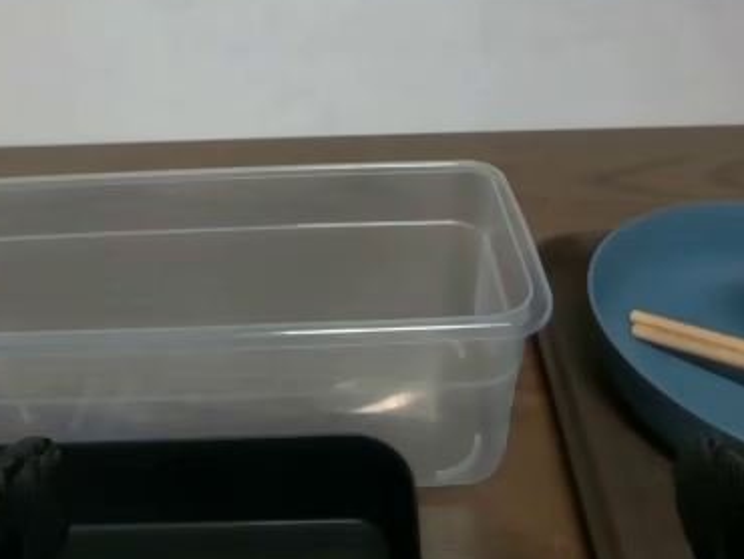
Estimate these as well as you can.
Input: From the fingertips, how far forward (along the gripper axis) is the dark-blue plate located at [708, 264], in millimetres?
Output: 264
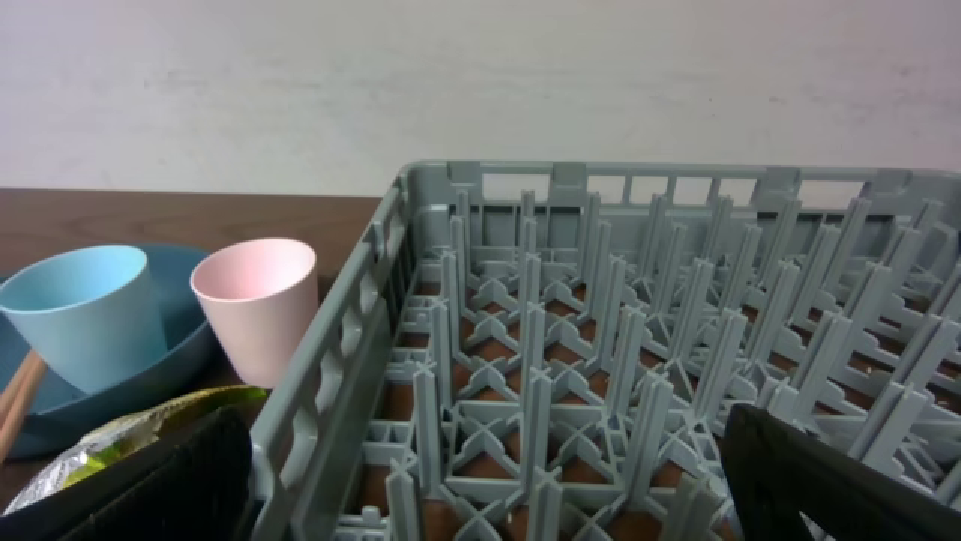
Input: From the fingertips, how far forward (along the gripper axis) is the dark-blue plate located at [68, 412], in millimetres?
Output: 130
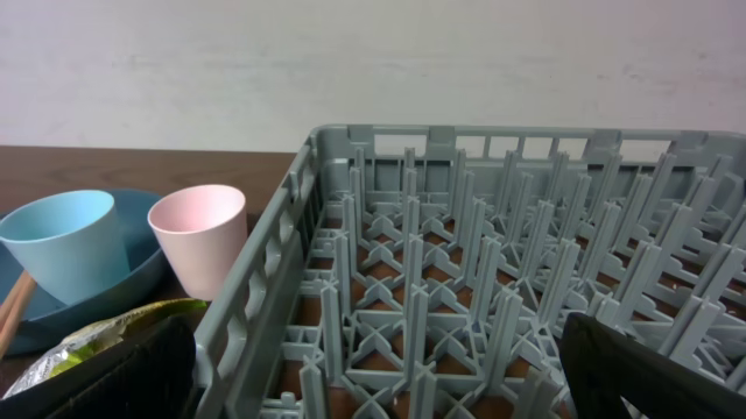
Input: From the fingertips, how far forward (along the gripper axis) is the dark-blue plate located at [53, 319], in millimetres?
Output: 130
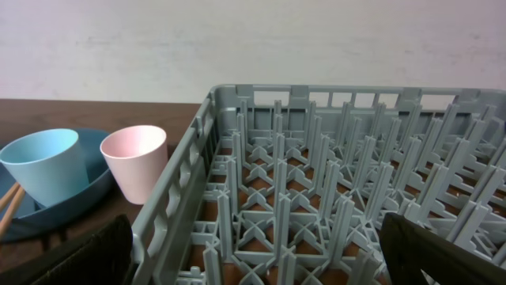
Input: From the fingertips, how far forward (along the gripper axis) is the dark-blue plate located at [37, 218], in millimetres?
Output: 132
